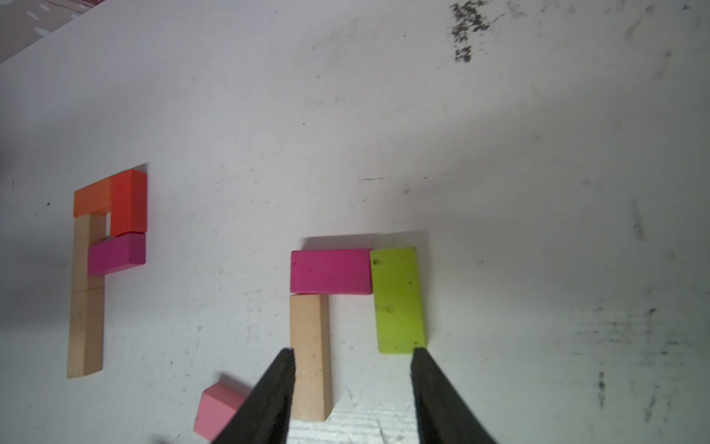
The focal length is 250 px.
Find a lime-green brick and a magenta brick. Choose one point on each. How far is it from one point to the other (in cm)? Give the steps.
Lime-green brick: at (400, 300), depth ≈ 15.7 cm
Magenta brick: at (330, 271), depth ≈ 17.4 cm
Gap across the image ≈ 4.8 cm
Depth gap = 17.4 - 15.7 = 1.7 cm
Distance = sqrt(gap across the image^2 + depth gap^2) = sqrt(4.8^2 + 1.7^2) = 5.1 cm
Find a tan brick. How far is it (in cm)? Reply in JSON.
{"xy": [311, 357], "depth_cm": 16.9}
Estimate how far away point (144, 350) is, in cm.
23.3
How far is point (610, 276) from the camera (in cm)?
14.0
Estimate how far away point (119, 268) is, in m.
0.239
